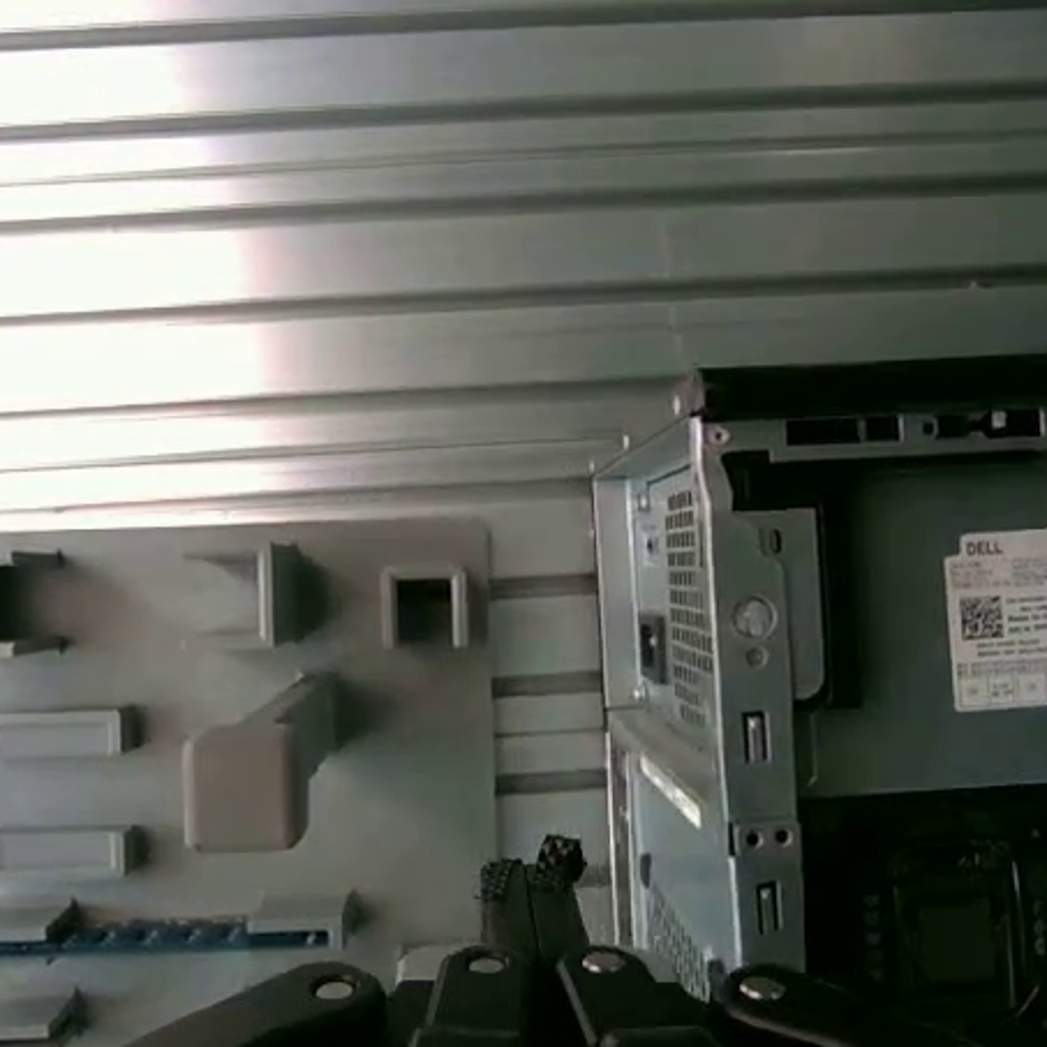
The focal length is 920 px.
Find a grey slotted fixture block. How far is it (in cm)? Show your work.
Pixel: (248, 770)
Edges: (183, 766), (317, 766)
Size in pixels = 317 − 183 = 134 px
Real size ≈ 3.5 cm
Distance from the camera = focal length × real size ÷ size in pixels = 920 × 3.5 ÷ 134 = 24.0 cm
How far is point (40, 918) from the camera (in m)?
0.347
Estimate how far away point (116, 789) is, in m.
0.362
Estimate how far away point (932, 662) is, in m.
0.219
